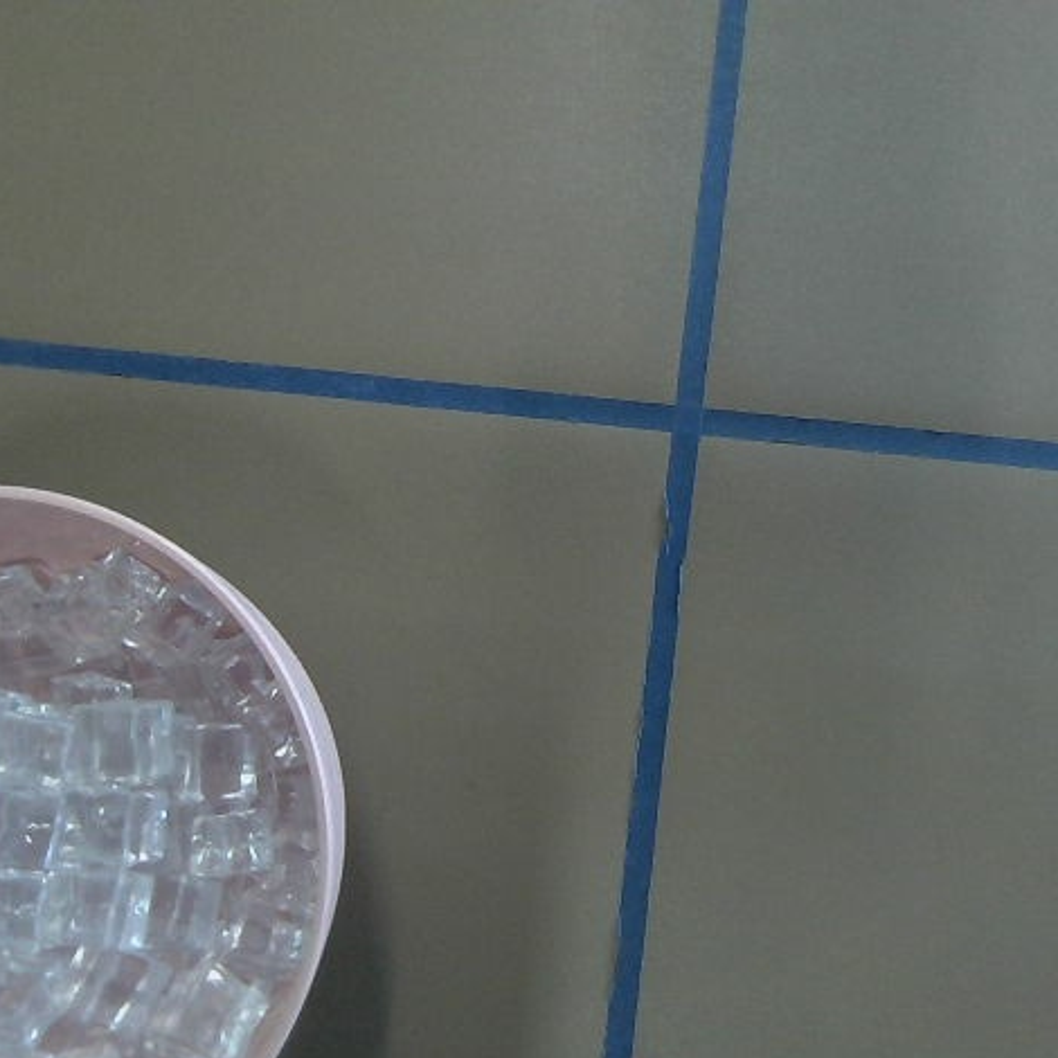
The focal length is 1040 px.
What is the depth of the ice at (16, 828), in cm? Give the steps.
Physical size ~ 2.4 cm
Edge pixels: (6, 870), (26, 791)
Size in the image = sqrt((26 - 6)**2 + (870 - 791)**2) = 81 px
Depth = focal length * physical size / size in the image = 1040 * 2.4 / 81 = 30.8 cm
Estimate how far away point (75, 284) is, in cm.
39.5
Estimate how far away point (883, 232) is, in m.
0.385
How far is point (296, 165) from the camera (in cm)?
39.6
